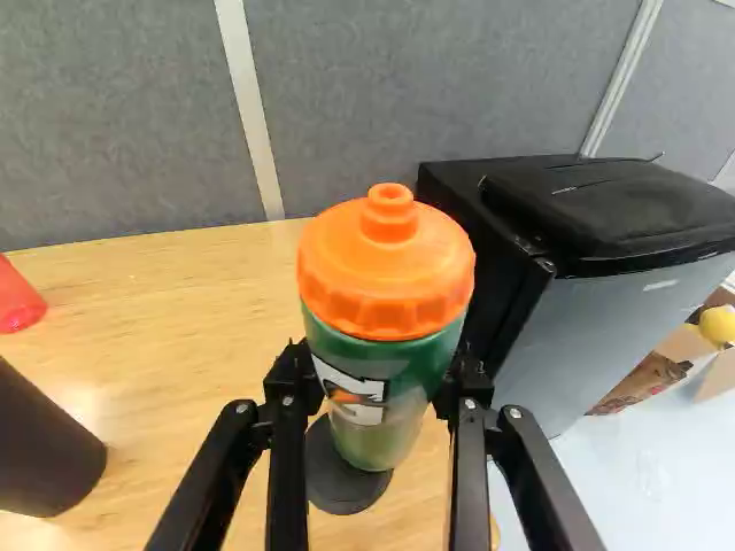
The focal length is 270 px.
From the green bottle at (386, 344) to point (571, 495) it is 3.1 inches.
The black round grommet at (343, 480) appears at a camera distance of 8.9 inches.
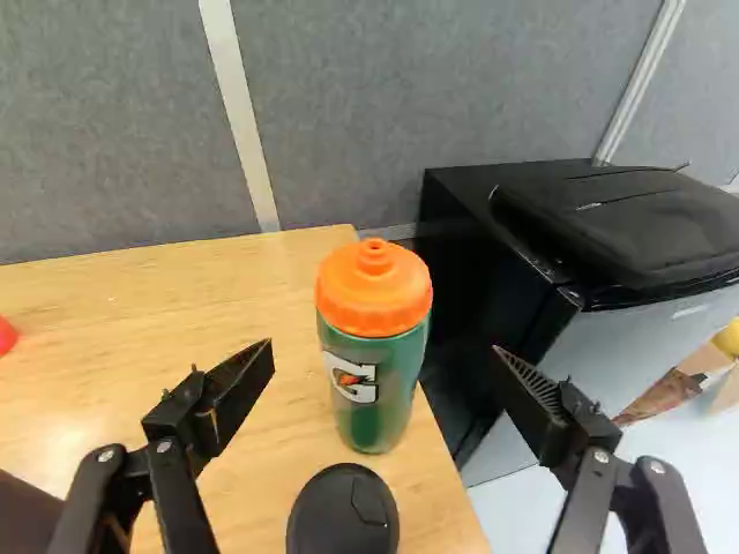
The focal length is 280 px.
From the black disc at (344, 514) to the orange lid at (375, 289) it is 8.0 inches.
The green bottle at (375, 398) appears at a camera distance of 6.9 inches.
